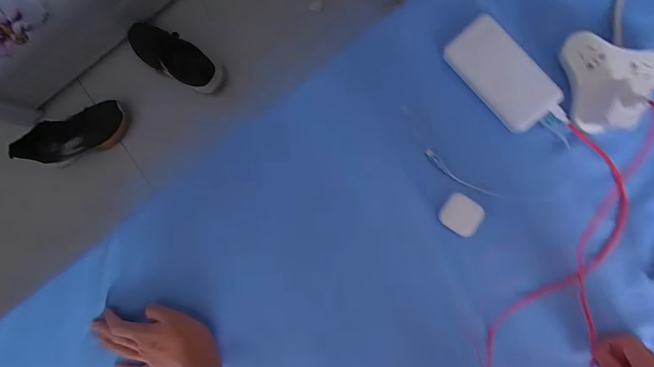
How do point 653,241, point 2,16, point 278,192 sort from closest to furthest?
point 653,241
point 278,192
point 2,16

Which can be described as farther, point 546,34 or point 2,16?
point 2,16

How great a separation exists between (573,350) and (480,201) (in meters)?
0.218

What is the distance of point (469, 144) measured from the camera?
45.8cm

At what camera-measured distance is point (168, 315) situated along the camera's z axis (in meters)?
0.453

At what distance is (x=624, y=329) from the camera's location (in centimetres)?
43.6

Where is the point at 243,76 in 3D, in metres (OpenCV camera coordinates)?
(-0.224, -0.287, 0.975)

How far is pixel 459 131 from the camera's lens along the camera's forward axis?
18.20 inches

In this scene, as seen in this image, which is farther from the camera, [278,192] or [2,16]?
[2,16]

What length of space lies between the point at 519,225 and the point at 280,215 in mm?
335

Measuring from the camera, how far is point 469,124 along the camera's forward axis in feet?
1.507

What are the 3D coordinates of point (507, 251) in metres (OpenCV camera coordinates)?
(0.219, 0.082, 0.440)

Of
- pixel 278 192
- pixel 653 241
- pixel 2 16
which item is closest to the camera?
pixel 653 241

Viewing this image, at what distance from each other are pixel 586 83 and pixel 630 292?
25.5 centimetres

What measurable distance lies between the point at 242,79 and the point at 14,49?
501 millimetres

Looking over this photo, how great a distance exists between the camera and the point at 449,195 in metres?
0.454

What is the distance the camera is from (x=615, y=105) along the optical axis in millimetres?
375

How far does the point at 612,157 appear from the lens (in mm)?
432

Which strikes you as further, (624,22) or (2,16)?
(2,16)

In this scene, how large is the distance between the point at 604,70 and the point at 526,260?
0.237 metres

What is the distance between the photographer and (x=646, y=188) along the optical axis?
16.95 inches

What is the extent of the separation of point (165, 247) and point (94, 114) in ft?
2.077

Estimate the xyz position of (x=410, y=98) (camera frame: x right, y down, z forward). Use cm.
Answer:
(10.9, -11.1, 47.5)
